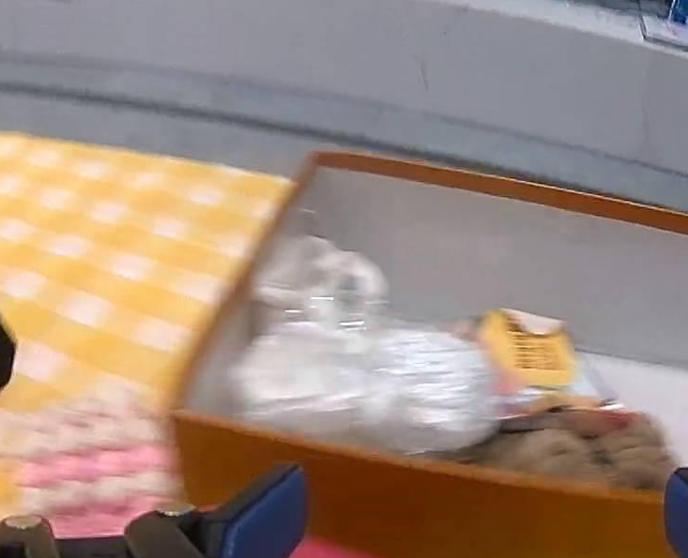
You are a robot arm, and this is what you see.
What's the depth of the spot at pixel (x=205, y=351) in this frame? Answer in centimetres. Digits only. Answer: 28.0
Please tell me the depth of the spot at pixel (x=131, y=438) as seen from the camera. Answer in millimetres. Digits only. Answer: 333
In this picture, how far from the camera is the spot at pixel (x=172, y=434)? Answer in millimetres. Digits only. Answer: 249
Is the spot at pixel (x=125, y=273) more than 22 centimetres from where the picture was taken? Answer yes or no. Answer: yes
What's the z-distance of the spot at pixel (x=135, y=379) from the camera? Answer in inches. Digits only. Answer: 16.1
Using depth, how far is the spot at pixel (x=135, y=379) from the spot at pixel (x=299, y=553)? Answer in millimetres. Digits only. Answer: 240
